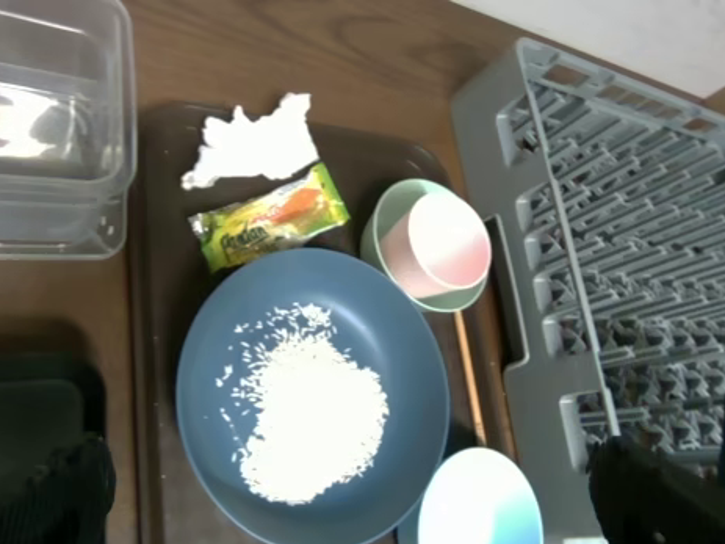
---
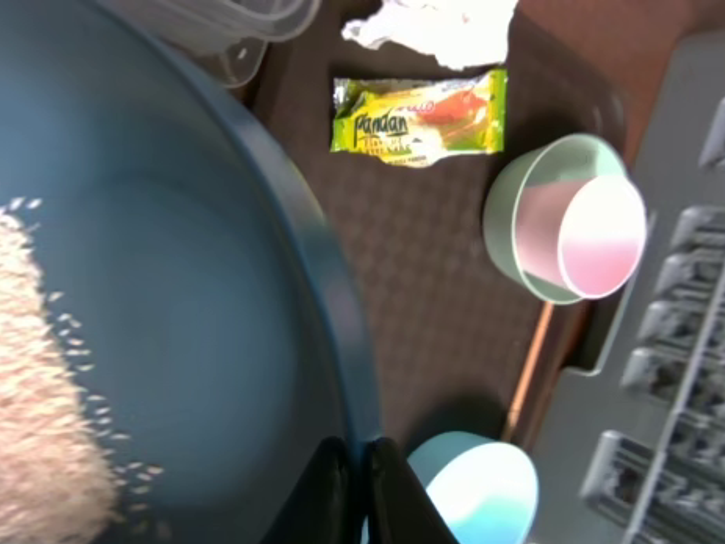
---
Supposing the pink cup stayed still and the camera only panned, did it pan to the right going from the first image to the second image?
no
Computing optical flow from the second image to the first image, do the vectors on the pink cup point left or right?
left
